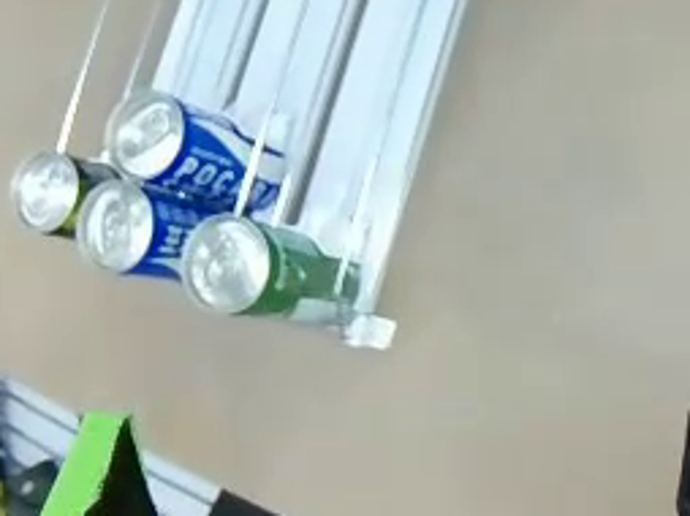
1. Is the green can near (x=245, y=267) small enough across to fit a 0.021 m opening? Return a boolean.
False
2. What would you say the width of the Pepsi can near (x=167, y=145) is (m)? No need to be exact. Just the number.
0.05
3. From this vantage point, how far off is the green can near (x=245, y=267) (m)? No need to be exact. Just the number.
0.50
